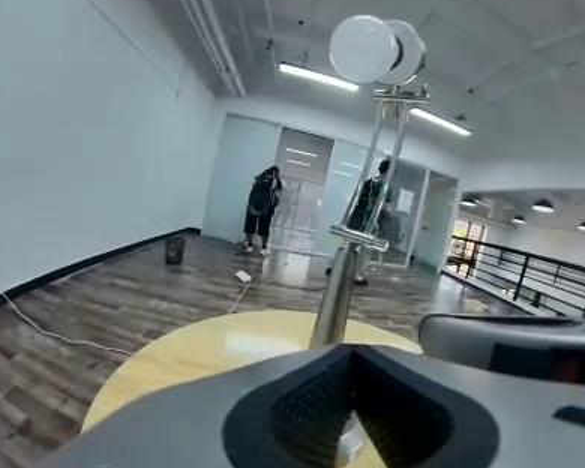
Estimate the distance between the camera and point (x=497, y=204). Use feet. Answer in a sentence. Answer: The estimated depth of point (x=497, y=204) from the camera is 13.0 feet.
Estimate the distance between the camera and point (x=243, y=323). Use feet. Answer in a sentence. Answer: The estimated depth of point (x=243, y=323) from the camera is 1.6 feet.
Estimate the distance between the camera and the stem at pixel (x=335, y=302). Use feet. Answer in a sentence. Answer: The estimated depth of the stem at pixel (x=335, y=302) from the camera is 0.7 feet.
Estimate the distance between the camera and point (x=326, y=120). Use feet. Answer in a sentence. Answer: The estimated depth of point (x=326, y=120) from the camera is 14.1 feet.
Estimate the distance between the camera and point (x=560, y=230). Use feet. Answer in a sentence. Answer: The estimated depth of point (x=560, y=230) from the camera is 9.5 feet.
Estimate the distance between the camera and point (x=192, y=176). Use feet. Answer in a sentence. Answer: The estimated depth of point (x=192, y=176) from the camera is 13.7 feet.
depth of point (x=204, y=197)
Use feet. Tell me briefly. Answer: Looking through the camera, point (x=204, y=197) is about 14.9 feet away.
